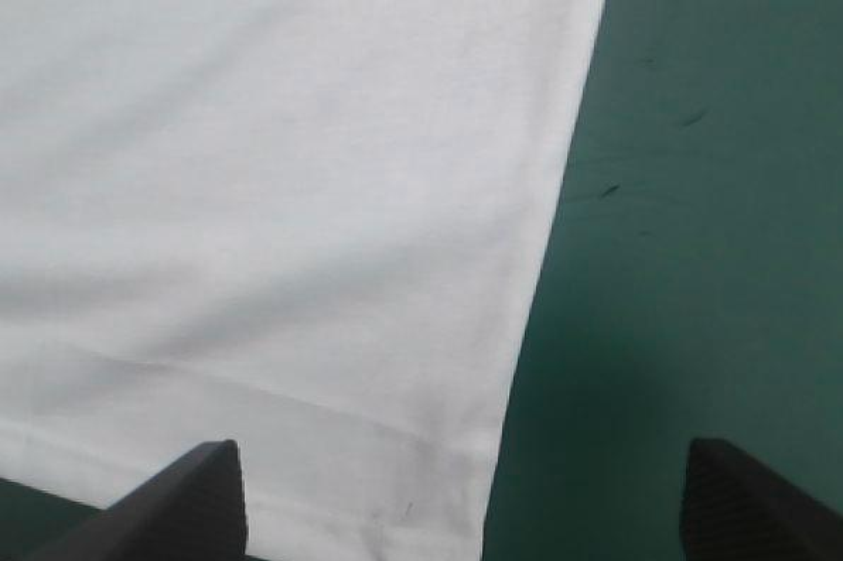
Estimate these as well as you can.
Identify whether the cloth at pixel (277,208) is left or right of the gripper in the image. Reply in plain English. Measured against the claw, the cloth lies left.
How much more must the gripper move forward for its fingers to be level with the cloth? Reply in plain English. Along where the gripper points, the separation between its tips and the cloth is 135 millimetres.
